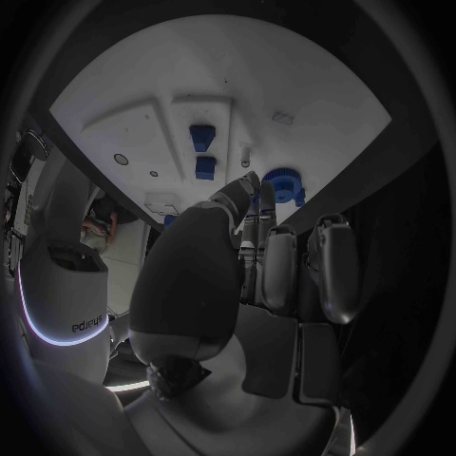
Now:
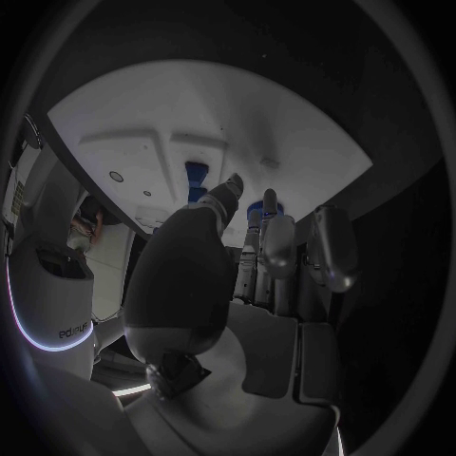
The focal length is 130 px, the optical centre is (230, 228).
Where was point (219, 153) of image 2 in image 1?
[226, 110]
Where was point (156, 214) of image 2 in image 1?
[165, 198]
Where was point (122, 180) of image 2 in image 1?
[127, 162]
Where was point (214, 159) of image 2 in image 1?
[220, 117]
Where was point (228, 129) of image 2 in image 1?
[233, 82]
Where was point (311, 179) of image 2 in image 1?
[328, 137]
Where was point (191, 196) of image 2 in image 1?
[198, 168]
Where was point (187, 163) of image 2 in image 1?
[192, 127]
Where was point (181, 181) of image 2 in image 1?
[188, 152]
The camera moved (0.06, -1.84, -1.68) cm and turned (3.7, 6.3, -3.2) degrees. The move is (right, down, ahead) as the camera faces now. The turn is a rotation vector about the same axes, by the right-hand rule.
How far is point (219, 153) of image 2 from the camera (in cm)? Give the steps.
Same point in image 1: (226, 110)
Lens distortion: too large to triangulate
Estimated depth ≈ 11.3 cm
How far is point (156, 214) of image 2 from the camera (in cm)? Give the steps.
Same point in image 1: (165, 198)
Lens distortion: too large to triangulate
Estimated depth ≈ 23.6 cm
